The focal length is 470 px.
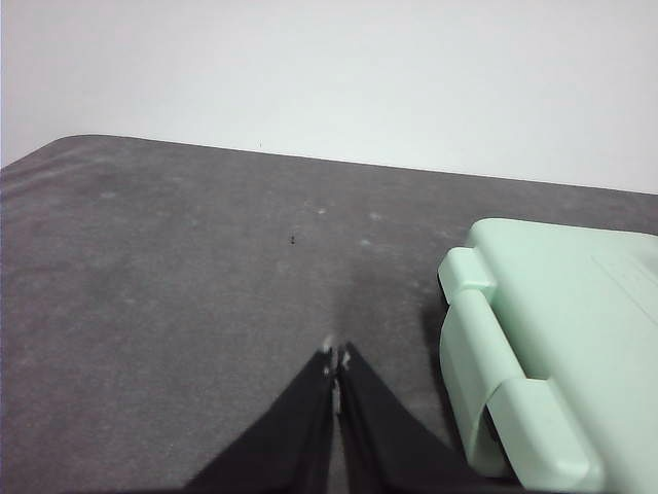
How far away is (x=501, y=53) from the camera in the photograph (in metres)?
0.650

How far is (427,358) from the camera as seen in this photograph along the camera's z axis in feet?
1.105

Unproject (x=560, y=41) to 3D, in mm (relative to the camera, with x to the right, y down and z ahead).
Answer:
(307, -283, 644)

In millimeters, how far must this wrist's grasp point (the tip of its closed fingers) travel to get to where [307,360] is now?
195

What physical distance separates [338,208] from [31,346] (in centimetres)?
34.0

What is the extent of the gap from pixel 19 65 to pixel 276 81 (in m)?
0.352

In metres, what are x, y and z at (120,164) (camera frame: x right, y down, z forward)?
(-0.274, -0.106, 0.595)

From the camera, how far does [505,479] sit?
22.4cm

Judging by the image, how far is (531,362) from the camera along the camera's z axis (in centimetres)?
23.1

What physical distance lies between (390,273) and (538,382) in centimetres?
23.1

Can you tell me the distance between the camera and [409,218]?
55.4cm

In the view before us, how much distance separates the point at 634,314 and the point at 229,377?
9.37 inches

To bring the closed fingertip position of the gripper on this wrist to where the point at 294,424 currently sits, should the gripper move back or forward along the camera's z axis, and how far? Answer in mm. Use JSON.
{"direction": "back", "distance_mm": 51}

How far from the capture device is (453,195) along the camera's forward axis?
64.1cm

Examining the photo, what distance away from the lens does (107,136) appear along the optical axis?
27.09 inches

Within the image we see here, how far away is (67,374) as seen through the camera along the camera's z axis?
28.4cm

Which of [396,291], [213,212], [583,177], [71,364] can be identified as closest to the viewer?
[71,364]

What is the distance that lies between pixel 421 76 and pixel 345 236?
30.6cm

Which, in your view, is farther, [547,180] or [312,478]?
[547,180]

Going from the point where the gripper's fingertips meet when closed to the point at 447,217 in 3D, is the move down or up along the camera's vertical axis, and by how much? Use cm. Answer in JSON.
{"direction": "up", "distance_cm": 6.3}

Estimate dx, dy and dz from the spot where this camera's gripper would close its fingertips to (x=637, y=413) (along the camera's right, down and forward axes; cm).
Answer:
(12.1, 4.0, 5.5)

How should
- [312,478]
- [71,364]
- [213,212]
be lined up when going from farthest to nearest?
[213,212] → [71,364] → [312,478]

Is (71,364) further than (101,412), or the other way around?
(71,364)

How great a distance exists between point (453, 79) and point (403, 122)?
0.090 meters

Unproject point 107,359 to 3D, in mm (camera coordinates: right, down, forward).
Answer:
(-146, 71, 298)

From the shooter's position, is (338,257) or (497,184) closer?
(338,257)

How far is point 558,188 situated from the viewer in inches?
28.26
